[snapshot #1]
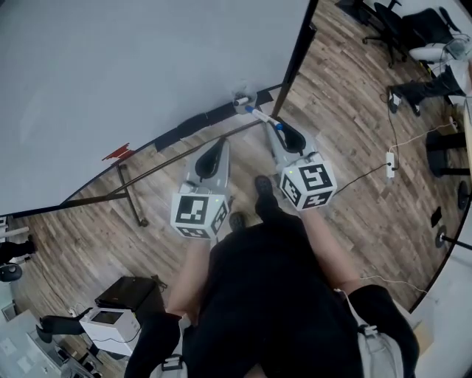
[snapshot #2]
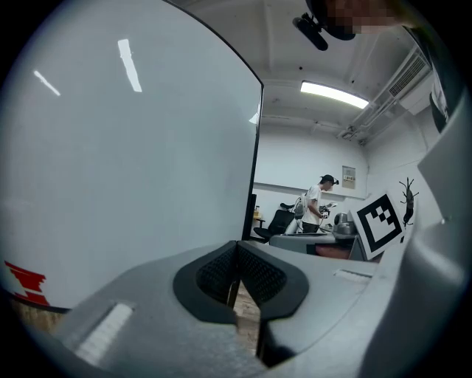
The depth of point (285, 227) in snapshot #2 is 2.3 m.
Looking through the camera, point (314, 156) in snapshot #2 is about 2.5 m away.
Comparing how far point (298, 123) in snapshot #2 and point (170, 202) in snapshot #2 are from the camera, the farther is point (298, 123) in snapshot #2.
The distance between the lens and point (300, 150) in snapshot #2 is 2.6 m.
